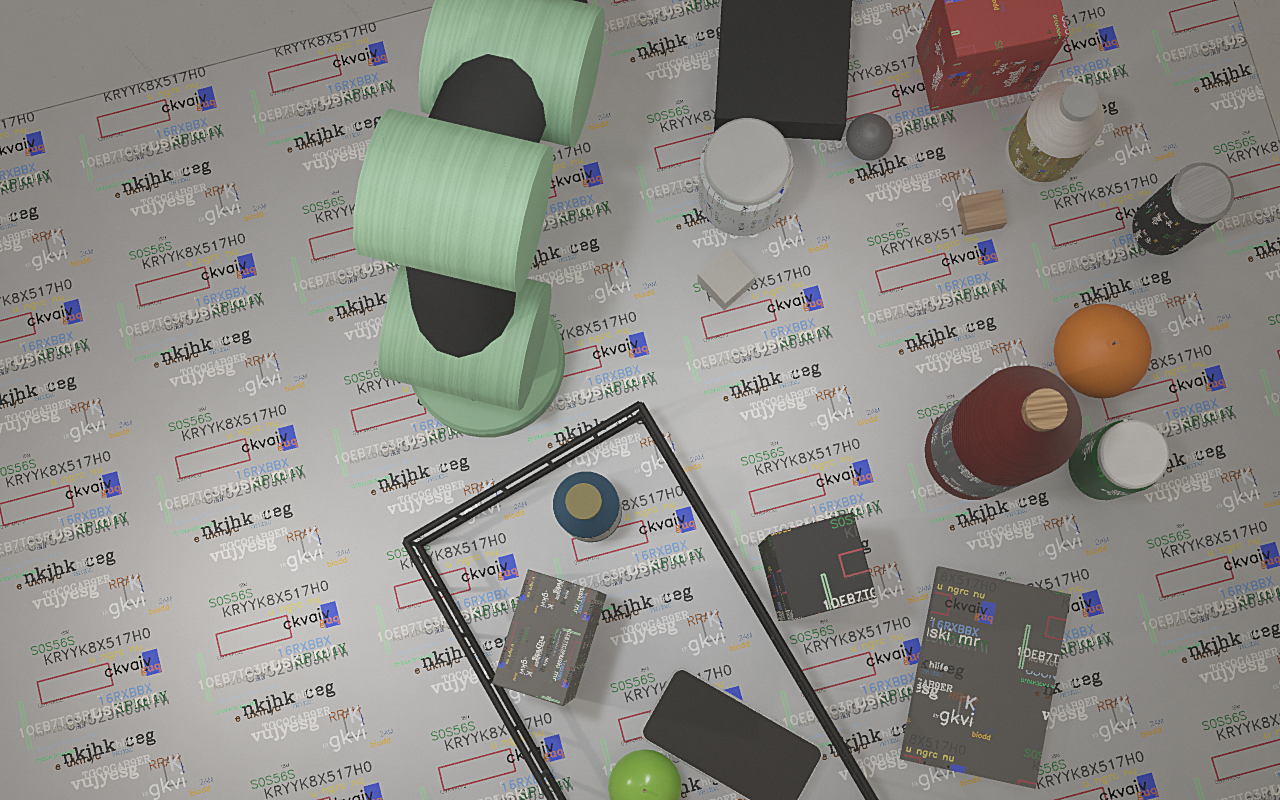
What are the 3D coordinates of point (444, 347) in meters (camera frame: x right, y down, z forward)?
(-0.154, -0.041, 1.355)

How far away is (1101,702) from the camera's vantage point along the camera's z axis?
1.526 meters

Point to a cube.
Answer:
[726,278]

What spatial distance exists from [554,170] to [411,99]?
0.151m

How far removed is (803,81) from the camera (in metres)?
1.554

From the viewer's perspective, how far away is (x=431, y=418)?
157.1cm

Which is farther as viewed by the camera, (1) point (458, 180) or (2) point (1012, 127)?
(2) point (1012, 127)

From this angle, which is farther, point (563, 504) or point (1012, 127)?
point (1012, 127)

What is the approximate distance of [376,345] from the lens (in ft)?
5.188

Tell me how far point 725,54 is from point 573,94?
0.344 m

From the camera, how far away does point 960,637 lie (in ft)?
4.988

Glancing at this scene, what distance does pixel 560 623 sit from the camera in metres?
1.381

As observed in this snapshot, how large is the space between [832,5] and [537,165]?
0.493 m

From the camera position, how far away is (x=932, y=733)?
4.954 ft

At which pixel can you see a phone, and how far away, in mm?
(730,740), 1520 mm

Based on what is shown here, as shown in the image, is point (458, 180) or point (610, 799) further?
point (610, 799)

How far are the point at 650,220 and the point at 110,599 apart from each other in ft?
1.971

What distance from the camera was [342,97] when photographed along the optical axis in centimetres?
161.3

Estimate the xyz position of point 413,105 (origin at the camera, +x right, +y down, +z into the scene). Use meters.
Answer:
(-0.212, -0.276, 1.610)
